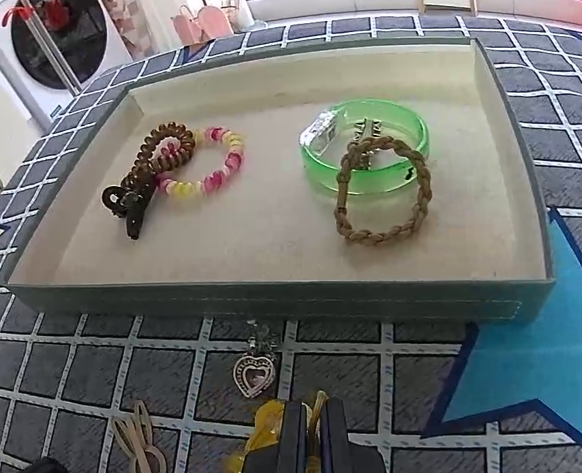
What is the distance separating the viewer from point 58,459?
0.557 ft

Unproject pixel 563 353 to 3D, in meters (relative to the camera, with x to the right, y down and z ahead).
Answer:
(0.117, 0.045, 0.147)

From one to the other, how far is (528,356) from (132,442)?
181 mm

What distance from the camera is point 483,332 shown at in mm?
163

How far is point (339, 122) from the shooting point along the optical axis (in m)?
0.258

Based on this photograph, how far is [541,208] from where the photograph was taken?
6.16 inches

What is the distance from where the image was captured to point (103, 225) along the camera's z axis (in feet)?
0.889

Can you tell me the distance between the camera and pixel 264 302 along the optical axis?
0.176 meters

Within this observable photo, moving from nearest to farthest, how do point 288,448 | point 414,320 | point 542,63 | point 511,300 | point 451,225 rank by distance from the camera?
point 288,448
point 511,300
point 414,320
point 451,225
point 542,63

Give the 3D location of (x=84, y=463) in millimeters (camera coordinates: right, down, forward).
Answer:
(-104, 106, 166)

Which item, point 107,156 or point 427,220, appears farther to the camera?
point 107,156

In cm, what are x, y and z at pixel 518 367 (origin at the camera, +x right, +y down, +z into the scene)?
(9.5, 5.1, 14.9)

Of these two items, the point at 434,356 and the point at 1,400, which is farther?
the point at 1,400

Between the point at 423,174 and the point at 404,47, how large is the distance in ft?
0.433

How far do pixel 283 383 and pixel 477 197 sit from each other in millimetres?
139

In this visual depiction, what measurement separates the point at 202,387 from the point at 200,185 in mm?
124

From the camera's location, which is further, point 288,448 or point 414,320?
point 414,320

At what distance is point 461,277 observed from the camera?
182 mm

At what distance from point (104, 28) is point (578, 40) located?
180.1 cm

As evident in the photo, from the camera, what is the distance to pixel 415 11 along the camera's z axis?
1.698m

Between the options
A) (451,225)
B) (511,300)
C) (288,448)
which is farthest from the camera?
(451,225)

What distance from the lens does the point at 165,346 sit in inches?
7.80

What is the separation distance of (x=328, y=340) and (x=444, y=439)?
0.066 meters
